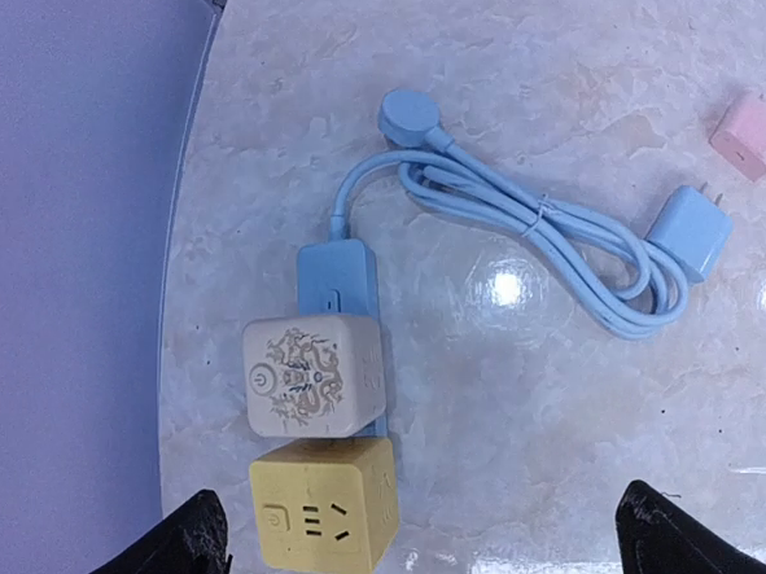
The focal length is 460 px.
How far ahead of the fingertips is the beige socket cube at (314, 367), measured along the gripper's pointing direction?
10.2 cm

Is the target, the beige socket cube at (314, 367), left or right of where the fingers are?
left

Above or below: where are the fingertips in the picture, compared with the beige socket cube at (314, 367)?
below

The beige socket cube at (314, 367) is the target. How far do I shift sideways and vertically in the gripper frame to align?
4.5 cm to the left / 3.2 cm down

